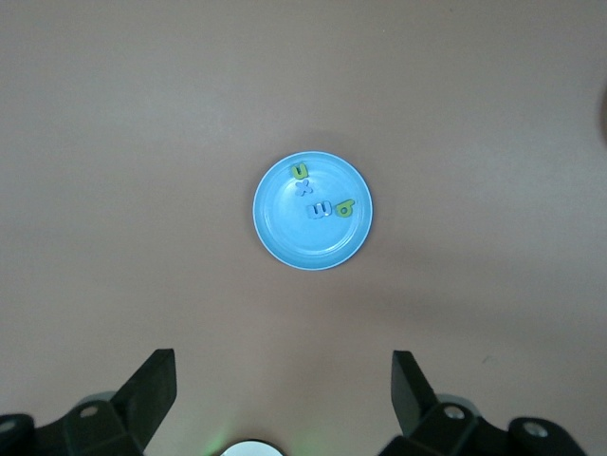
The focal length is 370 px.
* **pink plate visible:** nope
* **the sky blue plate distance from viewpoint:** 25.2 inches
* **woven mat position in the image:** no woven mat in this image
